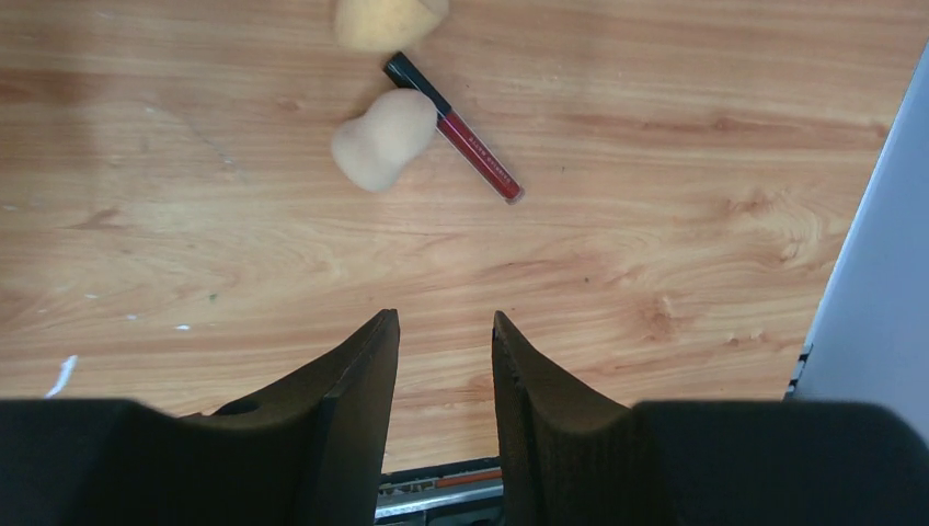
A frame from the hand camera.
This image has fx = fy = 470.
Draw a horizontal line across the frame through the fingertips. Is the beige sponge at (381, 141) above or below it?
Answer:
In the frame, the beige sponge at (381, 141) is above the fingertips.
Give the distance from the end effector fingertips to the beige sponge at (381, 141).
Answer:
The beige sponge at (381, 141) is 10.9 centimetres away.
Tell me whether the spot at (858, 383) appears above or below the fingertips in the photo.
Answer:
The spot at (858, 383) appears below the fingertips in the photo.
